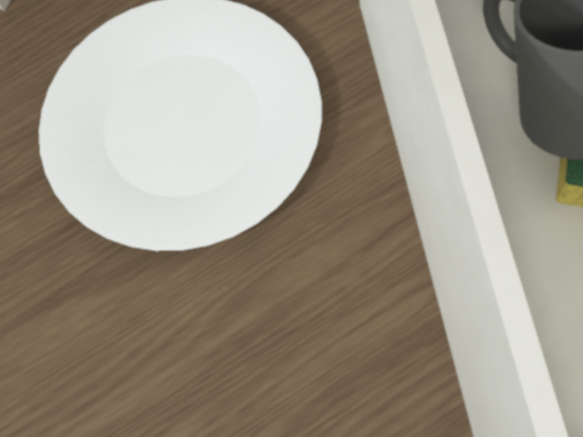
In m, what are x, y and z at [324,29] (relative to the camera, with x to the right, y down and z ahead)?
(0.024, -0.136, 0.610)

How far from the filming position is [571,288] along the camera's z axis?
52.1 cm

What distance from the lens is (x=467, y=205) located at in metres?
0.374

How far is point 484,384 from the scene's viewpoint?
42.5cm

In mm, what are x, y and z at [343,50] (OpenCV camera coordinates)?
(37, -119, 602)

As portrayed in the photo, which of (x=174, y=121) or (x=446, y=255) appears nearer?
(x=446, y=255)

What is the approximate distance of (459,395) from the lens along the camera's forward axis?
1.659ft

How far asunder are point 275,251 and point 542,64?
0.203m

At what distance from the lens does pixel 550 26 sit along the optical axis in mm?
507

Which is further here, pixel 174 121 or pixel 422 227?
pixel 174 121

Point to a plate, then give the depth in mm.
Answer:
(180, 123), 587 mm

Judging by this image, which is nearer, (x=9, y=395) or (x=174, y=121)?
(x=9, y=395)

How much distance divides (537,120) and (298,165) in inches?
6.05

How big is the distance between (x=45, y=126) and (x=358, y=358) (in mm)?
266

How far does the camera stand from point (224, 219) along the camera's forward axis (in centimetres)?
54.8

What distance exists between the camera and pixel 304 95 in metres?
0.576

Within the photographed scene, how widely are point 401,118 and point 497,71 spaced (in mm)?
102

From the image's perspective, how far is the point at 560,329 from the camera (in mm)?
512

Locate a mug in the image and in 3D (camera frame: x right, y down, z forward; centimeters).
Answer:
(582,85), at (15.5, -7.1, 45.1)
